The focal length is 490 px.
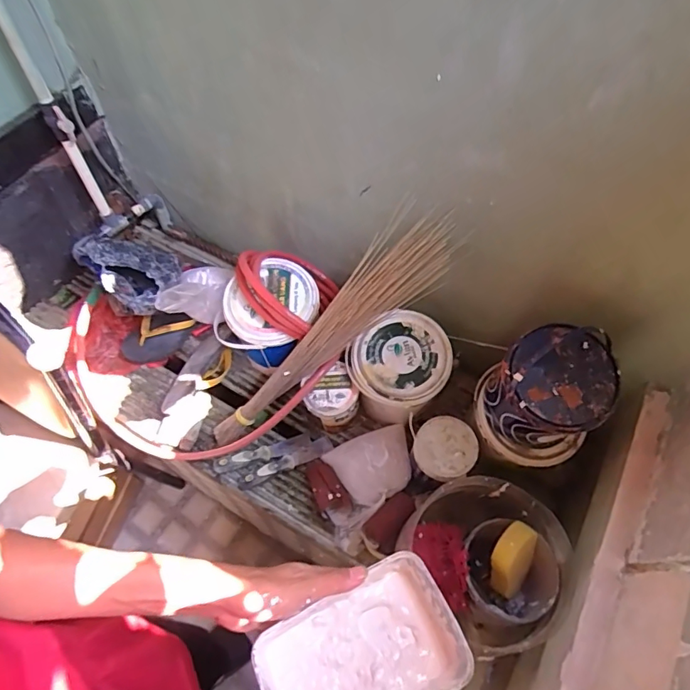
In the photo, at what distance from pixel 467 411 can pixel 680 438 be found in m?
0.41

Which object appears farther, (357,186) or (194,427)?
(194,427)

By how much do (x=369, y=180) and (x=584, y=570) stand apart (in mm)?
678

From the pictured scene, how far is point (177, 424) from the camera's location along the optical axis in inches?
39.45

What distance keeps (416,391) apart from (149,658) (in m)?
0.56

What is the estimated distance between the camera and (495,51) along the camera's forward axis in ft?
1.77

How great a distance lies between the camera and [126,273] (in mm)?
973

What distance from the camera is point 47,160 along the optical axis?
0.97 meters

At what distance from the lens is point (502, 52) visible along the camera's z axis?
53.7cm

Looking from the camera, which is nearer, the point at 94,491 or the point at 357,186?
the point at 357,186

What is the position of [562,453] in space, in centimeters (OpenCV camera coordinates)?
(36.7, 18.3, 82.9)

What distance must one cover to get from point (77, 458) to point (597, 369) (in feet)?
3.31

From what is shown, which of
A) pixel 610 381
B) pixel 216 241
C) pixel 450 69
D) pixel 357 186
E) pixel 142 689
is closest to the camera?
pixel 142 689

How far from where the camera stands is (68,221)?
1.11m

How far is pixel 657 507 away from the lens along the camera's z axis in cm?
68.1

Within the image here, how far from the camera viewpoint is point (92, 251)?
0.95 metres

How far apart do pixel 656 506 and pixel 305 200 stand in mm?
820

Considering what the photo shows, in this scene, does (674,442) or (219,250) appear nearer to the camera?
(674,442)

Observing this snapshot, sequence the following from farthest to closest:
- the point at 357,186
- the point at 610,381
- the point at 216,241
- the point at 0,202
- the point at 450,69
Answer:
the point at 216,241 > the point at 0,202 > the point at 357,186 > the point at 610,381 > the point at 450,69

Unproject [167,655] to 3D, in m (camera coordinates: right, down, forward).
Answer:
(-0.178, 0.312, 0.492)

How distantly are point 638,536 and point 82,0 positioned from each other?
117.9 cm

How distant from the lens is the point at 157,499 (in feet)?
4.88

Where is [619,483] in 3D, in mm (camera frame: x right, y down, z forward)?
(422, 214, 755)
